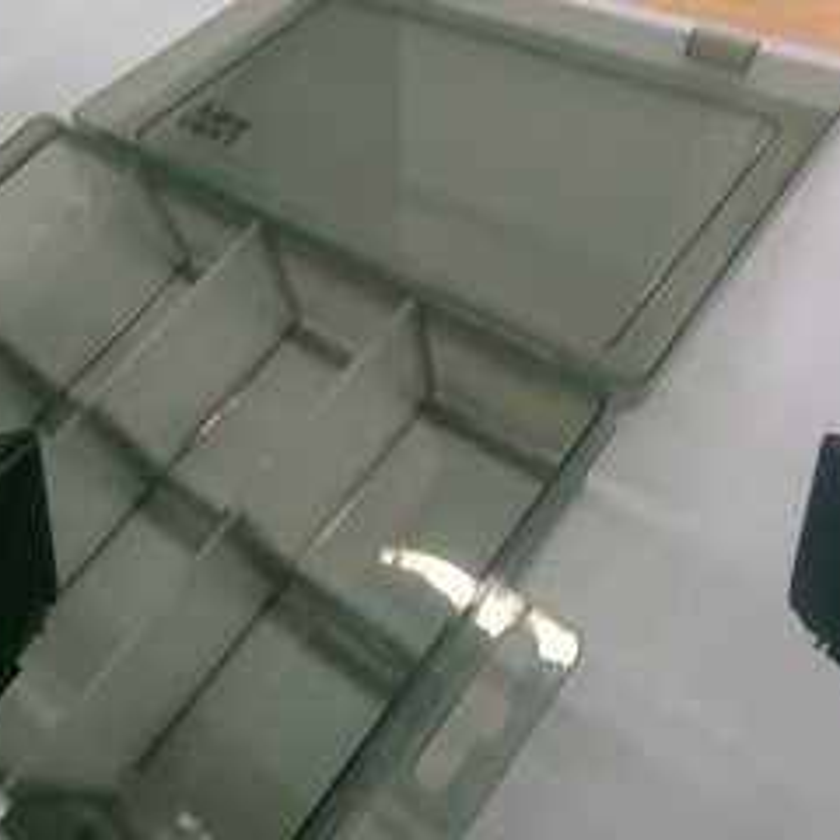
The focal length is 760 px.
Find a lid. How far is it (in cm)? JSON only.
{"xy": [544, 152], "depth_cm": 24.2}
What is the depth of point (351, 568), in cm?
18.6
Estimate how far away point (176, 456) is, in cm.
21.1
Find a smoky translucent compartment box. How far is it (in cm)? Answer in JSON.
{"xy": [253, 295], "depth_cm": 20.2}
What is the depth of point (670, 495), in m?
0.182
